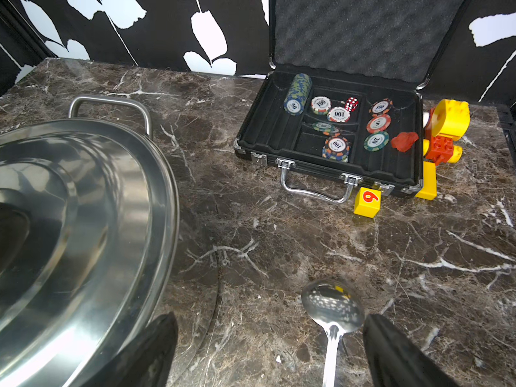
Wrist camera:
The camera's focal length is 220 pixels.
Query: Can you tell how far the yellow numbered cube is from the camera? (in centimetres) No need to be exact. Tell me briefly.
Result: 30 cm.
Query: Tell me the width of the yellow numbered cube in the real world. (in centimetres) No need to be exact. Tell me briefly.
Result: Somewhere near 3 cm.
